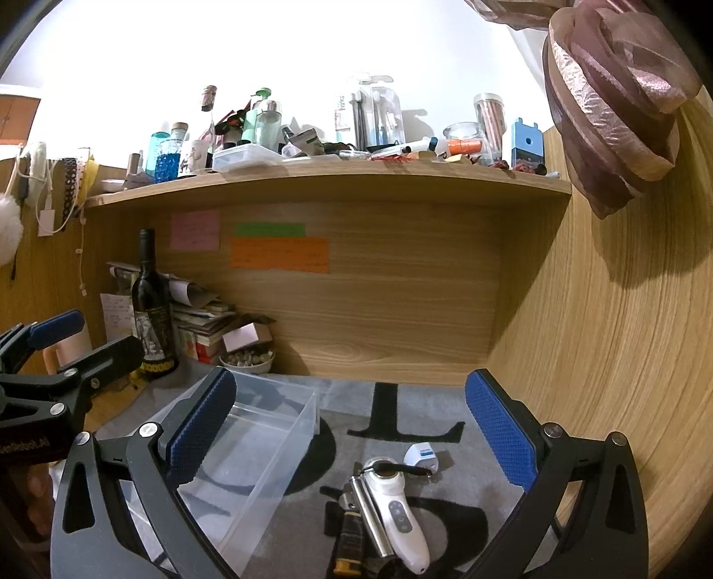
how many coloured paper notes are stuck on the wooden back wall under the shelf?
there are three paper notes stuck on it.
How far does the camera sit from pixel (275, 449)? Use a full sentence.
Relative to the camera, pixel (275, 449) sits at a depth of 30.7 cm.
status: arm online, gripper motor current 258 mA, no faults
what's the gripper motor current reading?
the gripper motor current is 258 mA.
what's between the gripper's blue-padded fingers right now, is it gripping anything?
nothing, it's open and empty
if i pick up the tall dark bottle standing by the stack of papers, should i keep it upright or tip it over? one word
upright
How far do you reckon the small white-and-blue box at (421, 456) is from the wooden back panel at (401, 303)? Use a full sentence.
A string stretched from the small white-and-blue box at (421, 456) to the wooden back panel at (401, 303) would measure 28.2 cm.
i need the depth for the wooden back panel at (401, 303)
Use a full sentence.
The camera sees the wooden back panel at (401, 303) at a depth of 49.0 cm.
